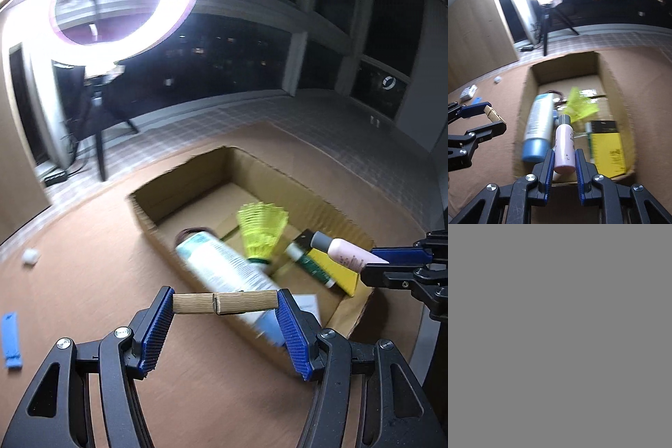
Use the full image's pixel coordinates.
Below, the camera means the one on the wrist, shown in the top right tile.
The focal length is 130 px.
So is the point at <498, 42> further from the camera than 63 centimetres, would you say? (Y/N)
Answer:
N
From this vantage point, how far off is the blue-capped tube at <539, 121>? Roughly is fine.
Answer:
roughly 20 centimetres
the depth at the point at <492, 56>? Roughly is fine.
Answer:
roughly 42 centimetres
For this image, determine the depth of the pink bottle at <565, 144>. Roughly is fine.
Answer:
roughly 11 centimetres
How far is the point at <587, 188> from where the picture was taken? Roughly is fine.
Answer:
roughly 7 centimetres
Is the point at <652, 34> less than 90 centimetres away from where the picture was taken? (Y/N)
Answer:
Y
